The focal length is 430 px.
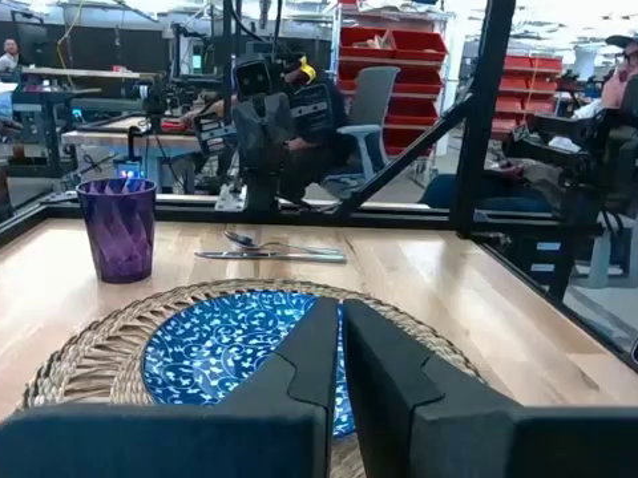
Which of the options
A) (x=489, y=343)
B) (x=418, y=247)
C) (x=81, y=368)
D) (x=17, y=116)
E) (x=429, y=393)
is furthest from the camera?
(x=17, y=116)

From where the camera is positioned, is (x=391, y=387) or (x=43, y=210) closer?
(x=391, y=387)

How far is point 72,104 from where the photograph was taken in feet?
11.501

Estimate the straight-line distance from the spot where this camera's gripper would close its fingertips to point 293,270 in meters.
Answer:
0.485

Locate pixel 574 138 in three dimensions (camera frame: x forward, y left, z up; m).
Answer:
(0.798, -0.466, 0.183)

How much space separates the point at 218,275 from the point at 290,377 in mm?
514

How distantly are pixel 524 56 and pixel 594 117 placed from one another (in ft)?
13.114

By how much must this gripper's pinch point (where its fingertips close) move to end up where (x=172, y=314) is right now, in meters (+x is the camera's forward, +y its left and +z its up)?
(0.331, 0.159, -0.058)

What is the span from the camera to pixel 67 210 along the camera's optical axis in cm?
73.7

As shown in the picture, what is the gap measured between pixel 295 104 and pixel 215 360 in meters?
0.363

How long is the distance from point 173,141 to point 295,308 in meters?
1.861

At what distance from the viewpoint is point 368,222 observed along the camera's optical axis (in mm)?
806

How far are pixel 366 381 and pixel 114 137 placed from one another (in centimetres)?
231.3

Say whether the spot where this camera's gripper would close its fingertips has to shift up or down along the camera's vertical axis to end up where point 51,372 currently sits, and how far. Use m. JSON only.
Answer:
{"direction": "down", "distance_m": 0.092}

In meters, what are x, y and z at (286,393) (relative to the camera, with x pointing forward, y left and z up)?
(0.060, 0.005, -0.022)

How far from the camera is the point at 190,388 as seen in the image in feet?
1.044

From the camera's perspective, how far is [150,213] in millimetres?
522

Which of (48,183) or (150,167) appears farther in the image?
(48,183)

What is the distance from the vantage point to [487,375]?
0.398 meters

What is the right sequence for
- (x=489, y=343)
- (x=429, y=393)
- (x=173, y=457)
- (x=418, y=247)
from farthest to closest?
(x=418, y=247) > (x=489, y=343) > (x=429, y=393) > (x=173, y=457)

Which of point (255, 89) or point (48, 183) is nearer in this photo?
point (255, 89)

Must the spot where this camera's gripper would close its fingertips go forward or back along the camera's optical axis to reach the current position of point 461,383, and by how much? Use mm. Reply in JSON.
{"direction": "back", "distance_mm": 45}

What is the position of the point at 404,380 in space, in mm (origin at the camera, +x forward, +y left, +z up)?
(66, -13, -22)

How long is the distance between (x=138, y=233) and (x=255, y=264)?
0.537ft

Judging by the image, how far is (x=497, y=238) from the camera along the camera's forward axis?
823 mm

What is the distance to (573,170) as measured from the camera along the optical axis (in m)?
0.814

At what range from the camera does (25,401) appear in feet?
1.053
